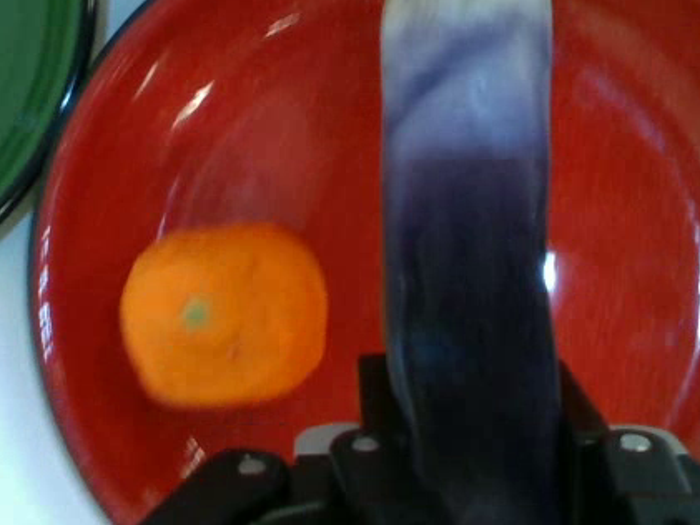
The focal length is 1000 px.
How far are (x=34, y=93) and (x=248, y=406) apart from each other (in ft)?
0.43

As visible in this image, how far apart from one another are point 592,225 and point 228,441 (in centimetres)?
14.1

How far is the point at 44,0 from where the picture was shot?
13.54 inches

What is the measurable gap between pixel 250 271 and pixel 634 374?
130mm

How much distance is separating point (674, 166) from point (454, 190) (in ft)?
0.66

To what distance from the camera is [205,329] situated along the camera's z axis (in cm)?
29.4

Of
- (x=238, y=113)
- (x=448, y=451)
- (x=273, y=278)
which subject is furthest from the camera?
(x=238, y=113)

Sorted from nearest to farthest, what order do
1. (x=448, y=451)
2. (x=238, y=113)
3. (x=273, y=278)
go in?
(x=448, y=451)
(x=273, y=278)
(x=238, y=113)

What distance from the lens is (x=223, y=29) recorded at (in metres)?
0.33

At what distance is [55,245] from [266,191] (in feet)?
0.24

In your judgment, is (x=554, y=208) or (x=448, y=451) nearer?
(x=448, y=451)

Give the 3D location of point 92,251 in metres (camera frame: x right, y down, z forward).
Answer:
(-0.086, -0.004, 0.331)

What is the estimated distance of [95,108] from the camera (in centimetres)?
31.3

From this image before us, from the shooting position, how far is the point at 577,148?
33.4 centimetres

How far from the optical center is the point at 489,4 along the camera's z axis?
150 millimetres

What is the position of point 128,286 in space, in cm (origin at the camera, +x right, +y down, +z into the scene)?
(-6.8, 0.7, 30.5)

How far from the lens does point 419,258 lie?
0.496 feet

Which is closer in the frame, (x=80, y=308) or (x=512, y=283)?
(x=512, y=283)

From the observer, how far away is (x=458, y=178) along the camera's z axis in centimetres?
15.0

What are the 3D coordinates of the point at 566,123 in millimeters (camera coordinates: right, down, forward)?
(70, -46, 335)

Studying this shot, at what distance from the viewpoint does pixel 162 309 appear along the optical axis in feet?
0.98

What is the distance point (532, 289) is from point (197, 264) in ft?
0.54
